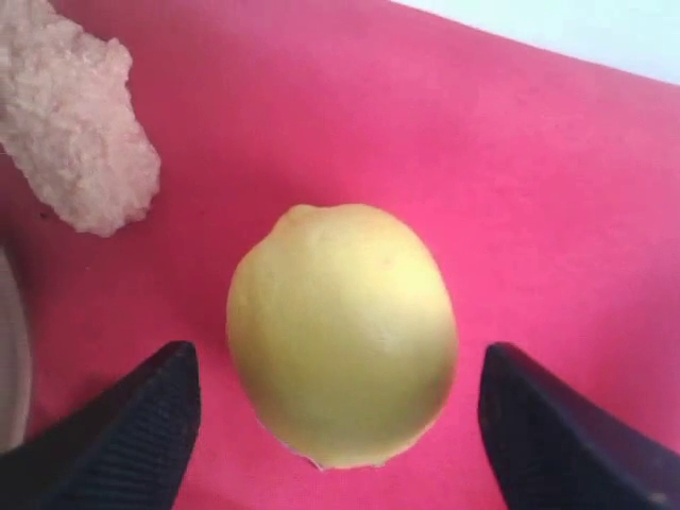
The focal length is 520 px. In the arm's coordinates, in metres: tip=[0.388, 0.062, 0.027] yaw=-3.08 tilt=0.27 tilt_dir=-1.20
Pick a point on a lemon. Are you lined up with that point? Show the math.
Lemon: at (340, 319)
Spot straight below the gripper: (344, 380)
Offset right in the image ≈ -0.001 m
Offset up in the image ≈ 0.017 m
Image right, in the arm's axes = (cos(yaw), sin(yaw)) = (cos(-3.08), sin(-3.08)) = (-0.998, -0.062)
Image up, in the arm's axes = (-sin(yaw), cos(yaw)) = (0.062, -0.998)
Move = offset right · image right + offset up · image up = -0.001 · (-0.998, -0.062) + 0.017 · (0.062, -0.998) = (0.002, -0.017) m
Goal = tip + move = (0.388, 0.062) + (0.002, -0.017) = (0.390, 0.045) m
Distance to move = √(0.002² + (-0.017)²) = 0.017 m
Lined up (within 0.02 m)? 0.017 < 0.02, so yes
